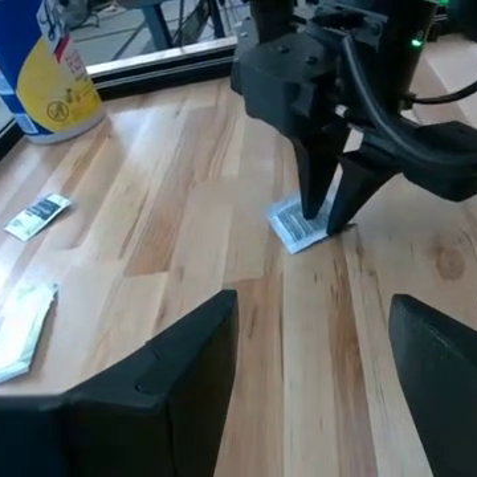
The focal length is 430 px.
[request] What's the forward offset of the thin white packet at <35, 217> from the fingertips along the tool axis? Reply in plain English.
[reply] Roughly 0.295 meters ahead of the tips.
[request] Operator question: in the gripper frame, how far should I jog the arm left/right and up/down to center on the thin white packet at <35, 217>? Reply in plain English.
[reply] It's 0.250 meters left and 0.062 meters down in the gripper's frame.
